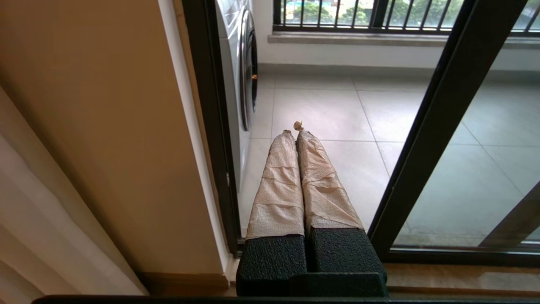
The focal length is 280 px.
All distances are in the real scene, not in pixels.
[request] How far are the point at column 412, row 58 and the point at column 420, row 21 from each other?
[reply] about 0.8 feet
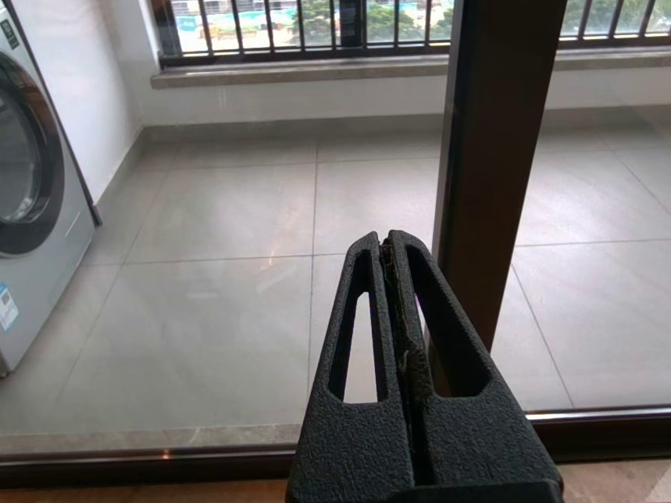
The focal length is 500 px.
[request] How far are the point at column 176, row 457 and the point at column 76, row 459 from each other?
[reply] about 0.8 feet
